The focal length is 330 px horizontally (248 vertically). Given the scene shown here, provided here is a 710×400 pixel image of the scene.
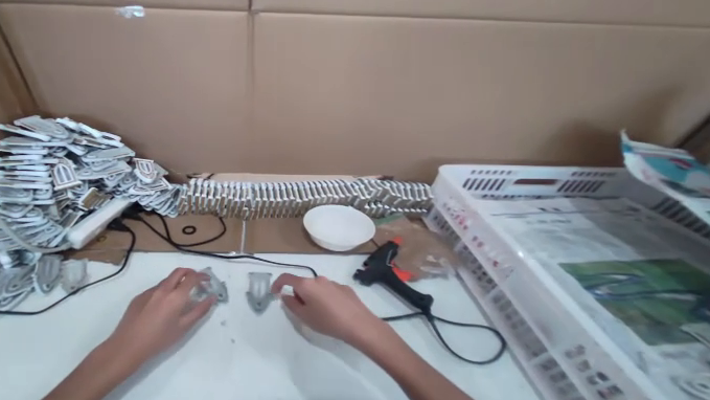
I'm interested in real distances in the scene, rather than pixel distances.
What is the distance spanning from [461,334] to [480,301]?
0.231 feet

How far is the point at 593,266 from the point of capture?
0.624 meters

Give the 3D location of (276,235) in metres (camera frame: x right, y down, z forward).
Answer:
(-0.142, 0.084, 0.595)

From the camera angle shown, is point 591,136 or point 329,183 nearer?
point 329,183

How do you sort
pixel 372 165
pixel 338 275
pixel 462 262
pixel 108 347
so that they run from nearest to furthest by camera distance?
pixel 108 347, pixel 338 275, pixel 462 262, pixel 372 165

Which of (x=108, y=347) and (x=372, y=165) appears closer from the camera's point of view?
(x=108, y=347)

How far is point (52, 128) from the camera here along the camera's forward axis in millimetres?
375

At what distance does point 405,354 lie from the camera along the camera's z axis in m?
0.358

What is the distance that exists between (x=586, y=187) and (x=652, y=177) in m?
0.201

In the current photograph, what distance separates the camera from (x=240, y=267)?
522mm

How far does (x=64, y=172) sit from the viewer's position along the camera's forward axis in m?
0.401

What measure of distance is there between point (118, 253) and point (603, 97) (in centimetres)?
88.5

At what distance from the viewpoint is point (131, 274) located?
1.496ft

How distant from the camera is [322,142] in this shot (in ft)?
1.968

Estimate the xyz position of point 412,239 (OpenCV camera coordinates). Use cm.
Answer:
(8.8, 8.4, 62.8)

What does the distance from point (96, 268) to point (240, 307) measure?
237 mm

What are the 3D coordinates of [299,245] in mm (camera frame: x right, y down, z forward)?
(-99, 102, 587)

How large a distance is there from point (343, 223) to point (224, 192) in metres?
0.221

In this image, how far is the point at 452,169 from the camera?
0.645m

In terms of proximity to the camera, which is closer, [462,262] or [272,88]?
[272,88]

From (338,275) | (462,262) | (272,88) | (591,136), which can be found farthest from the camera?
(591,136)

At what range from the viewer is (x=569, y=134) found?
0.732m

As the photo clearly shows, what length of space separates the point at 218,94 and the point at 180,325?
16.83 inches
